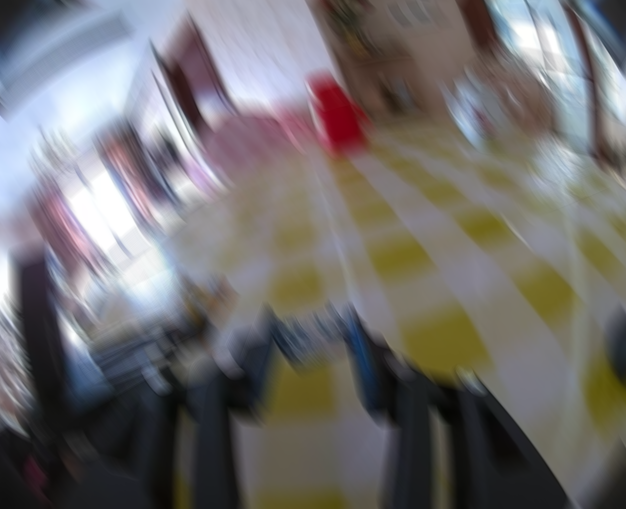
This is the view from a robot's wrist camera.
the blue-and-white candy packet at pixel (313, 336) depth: 0.108m
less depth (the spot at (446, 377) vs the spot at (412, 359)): the spot at (446, 377)
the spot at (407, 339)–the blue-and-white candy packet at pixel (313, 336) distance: 0.095m
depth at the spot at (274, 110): 1.340m
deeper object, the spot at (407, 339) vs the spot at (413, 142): the spot at (413, 142)
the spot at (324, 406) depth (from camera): 0.145m
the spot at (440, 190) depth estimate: 0.318m
